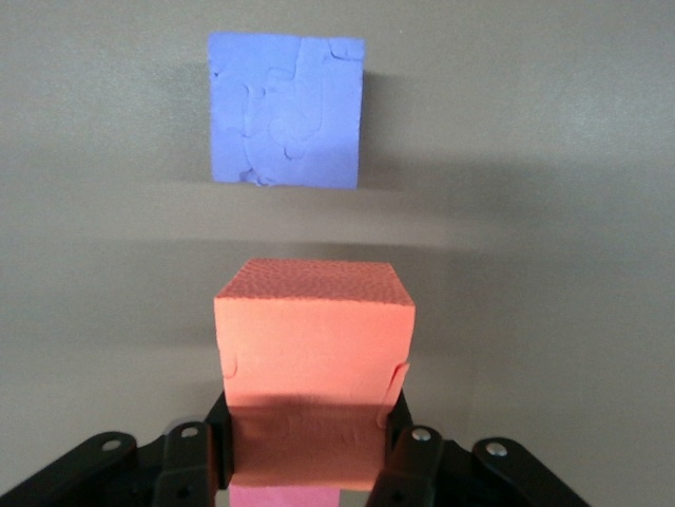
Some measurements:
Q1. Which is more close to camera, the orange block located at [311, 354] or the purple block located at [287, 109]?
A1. That would be the orange block.

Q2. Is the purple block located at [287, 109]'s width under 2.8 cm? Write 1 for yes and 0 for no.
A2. 0

